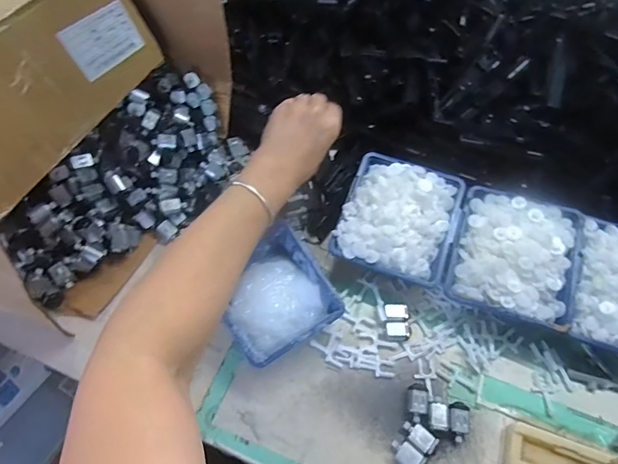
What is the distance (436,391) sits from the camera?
1.329 ft

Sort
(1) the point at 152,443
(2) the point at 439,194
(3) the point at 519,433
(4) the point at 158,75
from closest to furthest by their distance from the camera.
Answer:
1. (1) the point at 152,443
2. (3) the point at 519,433
3. (2) the point at 439,194
4. (4) the point at 158,75

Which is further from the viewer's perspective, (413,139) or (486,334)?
(413,139)

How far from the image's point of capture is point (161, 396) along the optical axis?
0.22 m

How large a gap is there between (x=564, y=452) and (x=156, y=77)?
60.3 centimetres

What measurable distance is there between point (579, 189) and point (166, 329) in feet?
1.59

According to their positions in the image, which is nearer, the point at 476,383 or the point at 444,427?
the point at 444,427

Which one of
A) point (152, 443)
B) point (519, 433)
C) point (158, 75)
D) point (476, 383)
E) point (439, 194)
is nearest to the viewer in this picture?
point (152, 443)

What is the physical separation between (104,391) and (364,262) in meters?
0.28

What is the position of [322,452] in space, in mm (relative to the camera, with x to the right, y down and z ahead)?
(12, 205, 375)

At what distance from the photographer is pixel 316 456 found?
37.3 cm

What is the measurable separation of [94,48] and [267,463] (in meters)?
0.45

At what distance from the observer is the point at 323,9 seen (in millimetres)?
543

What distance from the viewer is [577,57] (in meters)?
0.52

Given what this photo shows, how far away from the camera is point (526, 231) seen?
1.396ft

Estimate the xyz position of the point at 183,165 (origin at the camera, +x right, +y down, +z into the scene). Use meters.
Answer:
(-0.159, -0.084, 0.509)

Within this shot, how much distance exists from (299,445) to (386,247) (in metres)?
0.21

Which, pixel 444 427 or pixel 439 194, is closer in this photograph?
pixel 444 427

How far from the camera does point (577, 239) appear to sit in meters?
0.42

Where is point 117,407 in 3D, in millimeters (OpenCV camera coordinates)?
(-102, 93, 213)

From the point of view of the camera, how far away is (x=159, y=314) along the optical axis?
0.823 feet

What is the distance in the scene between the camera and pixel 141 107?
1.574 feet

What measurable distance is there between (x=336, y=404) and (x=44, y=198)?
0.38 m
